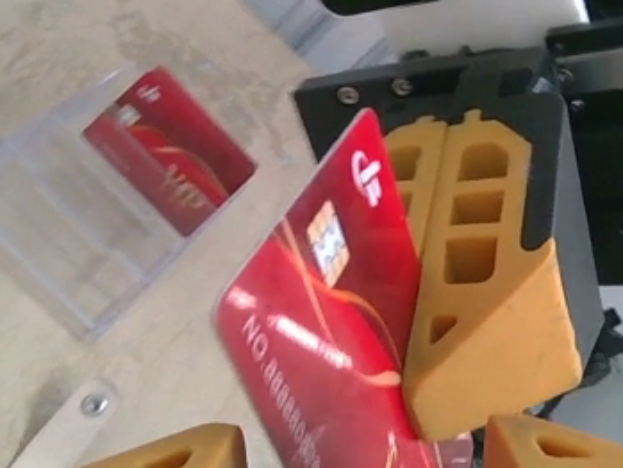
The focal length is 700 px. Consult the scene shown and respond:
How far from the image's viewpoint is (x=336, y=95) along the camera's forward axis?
0.181 metres

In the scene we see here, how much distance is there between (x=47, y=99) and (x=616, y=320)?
409 millimetres

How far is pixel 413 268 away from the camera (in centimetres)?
12.9

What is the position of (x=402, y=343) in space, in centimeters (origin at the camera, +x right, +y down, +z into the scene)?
(1.6, 1.9, 12.3)

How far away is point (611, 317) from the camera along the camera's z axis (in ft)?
1.562

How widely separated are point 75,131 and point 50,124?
0.054 feet

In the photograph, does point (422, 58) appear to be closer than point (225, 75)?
Yes

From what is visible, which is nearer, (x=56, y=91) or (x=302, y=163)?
(x=56, y=91)

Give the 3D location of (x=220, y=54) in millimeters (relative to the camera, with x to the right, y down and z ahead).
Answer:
(-82, -163, 629)

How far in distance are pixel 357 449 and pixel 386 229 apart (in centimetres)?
3.6

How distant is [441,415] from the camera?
12.4 cm

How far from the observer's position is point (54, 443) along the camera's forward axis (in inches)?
13.01

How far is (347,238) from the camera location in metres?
0.107

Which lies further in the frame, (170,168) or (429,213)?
(170,168)

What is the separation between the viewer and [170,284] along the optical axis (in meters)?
0.436

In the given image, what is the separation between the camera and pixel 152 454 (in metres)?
0.084

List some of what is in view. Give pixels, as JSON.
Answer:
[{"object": "clear plastic case", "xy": [58, 225]}]

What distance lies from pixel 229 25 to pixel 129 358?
0.391 meters
